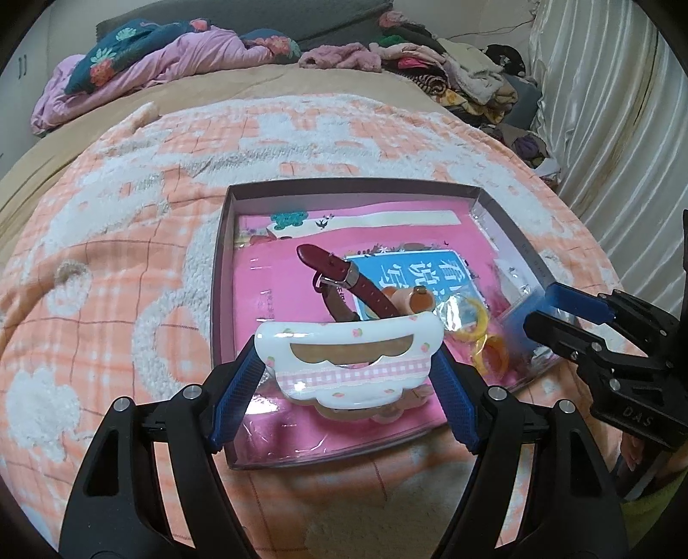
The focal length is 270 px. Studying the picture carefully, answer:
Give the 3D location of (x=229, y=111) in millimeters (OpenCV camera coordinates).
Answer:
(-243, -348, 449)

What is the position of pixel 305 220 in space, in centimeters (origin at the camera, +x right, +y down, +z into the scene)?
(-3.8, -5.3, 25.7)

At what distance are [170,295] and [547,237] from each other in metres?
0.497

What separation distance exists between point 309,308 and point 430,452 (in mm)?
137

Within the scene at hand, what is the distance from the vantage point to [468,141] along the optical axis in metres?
0.530

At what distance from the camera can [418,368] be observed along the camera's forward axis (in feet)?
0.315

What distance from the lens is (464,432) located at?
6.5 cm

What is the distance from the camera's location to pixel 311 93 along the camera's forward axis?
0.616 m

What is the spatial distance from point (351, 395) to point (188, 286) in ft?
0.545

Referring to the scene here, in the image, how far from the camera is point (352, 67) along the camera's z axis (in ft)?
3.373

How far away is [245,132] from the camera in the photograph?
383 millimetres

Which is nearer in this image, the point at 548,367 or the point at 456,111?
the point at 548,367

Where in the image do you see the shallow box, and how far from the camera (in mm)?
[223, 241], 193 mm

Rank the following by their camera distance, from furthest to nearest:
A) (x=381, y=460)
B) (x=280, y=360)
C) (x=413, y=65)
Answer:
(x=413, y=65) → (x=381, y=460) → (x=280, y=360)

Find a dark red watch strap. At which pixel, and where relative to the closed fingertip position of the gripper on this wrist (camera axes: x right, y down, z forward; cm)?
[339, 275], offset (-0.2, -3.4, 0.5)

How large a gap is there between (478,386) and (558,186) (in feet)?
5.872

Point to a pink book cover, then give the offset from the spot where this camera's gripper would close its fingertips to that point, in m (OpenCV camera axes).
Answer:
(275, 275), offset (-0.054, -0.034, 0.079)

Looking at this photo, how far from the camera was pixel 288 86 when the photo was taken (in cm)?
65.7

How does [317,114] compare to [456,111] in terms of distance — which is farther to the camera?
[456,111]

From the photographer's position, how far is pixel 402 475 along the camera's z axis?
0.131 metres

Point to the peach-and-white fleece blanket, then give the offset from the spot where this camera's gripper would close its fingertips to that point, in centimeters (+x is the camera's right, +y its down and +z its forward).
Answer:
(128,241), offset (-20.1, -6.5, 5.5)
